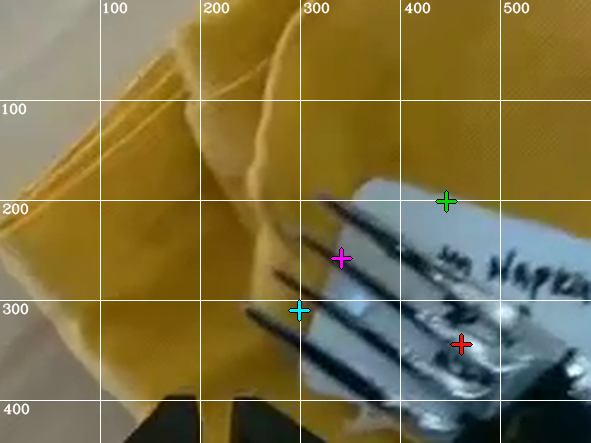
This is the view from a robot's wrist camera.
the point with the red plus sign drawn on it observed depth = 4.7 inches.
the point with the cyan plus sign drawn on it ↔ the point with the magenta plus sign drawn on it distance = 0.4 inches.
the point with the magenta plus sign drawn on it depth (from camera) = 4.6 inches.
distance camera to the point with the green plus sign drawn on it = 4.7 inches.
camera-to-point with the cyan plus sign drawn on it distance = 4.7 inches.
